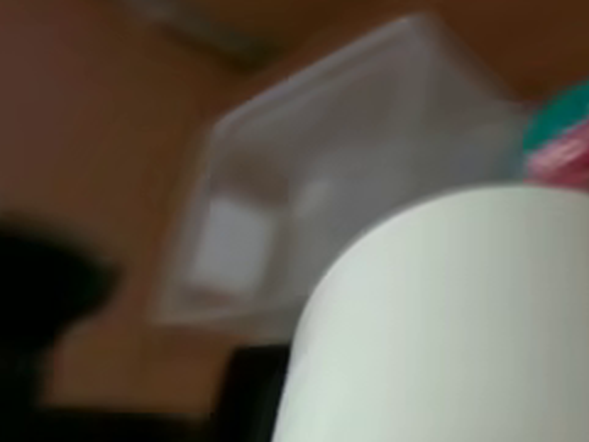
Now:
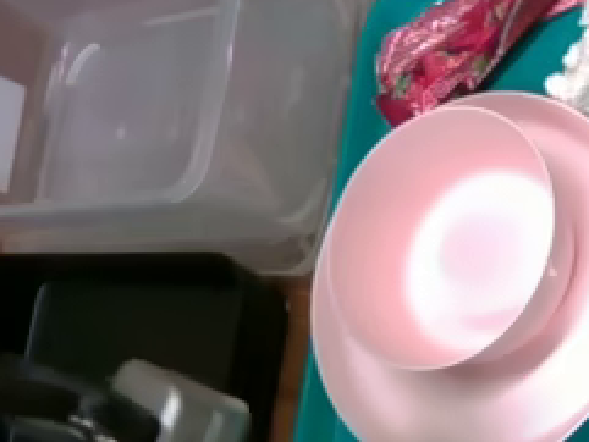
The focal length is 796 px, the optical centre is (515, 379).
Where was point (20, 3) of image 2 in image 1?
[274, 154]
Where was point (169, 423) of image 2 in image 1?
moved
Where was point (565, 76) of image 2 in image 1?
out of view
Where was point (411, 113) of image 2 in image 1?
hidden
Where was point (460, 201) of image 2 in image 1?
hidden
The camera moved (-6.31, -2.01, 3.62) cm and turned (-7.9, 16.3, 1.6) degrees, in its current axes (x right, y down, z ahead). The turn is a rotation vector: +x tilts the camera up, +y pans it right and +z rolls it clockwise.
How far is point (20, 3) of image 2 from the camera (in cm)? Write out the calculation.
Match in image 1: (274, 154)
Lens distortion: too large to triangulate
Depth by eye ≈ 55.1 cm
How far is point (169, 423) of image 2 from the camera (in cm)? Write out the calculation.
Match in image 1: it moved, so can't triangulate
Depth by eye ≈ 21.7 cm
